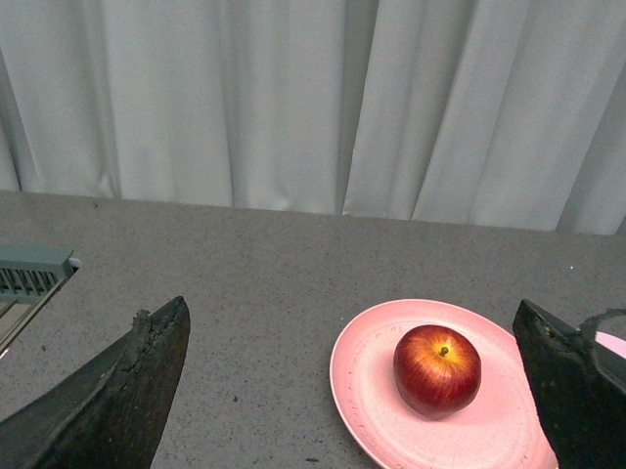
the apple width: 8 centimetres.
